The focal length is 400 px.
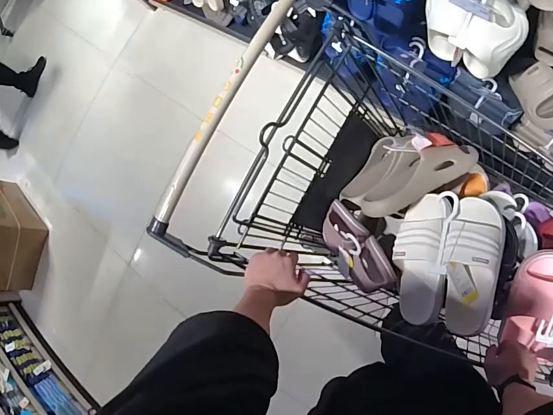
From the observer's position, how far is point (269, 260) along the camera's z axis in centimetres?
66.2

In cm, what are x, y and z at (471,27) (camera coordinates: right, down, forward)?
(36.6, -34.7, 64.0)

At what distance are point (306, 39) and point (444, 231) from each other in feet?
2.617

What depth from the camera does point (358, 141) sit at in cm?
82.2

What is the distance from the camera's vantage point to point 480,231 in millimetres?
617

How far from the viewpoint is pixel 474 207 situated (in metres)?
0.651

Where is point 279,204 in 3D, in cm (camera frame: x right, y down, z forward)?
(0.6, -0.5, 73.3)

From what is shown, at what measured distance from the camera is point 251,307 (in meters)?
0.559

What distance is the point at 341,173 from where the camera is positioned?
0.829m

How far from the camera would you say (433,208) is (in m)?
0.705

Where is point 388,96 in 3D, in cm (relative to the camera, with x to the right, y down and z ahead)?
(25.9, -26.1, 88.2)

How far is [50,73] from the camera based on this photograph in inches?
89.95

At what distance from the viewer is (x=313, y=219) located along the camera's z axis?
826 millimetres
